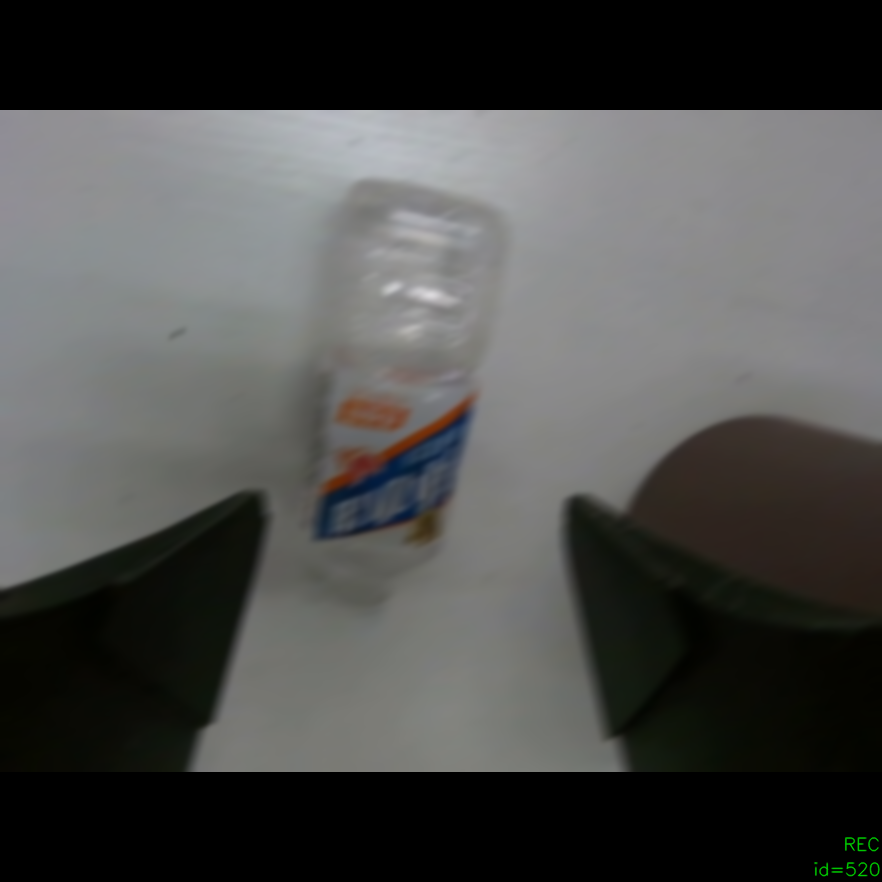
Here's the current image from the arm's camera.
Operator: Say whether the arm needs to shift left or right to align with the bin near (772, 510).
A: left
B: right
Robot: B
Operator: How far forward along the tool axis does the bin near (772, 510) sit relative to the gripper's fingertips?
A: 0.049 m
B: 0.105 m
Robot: A
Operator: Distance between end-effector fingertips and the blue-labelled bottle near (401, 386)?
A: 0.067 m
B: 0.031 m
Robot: A
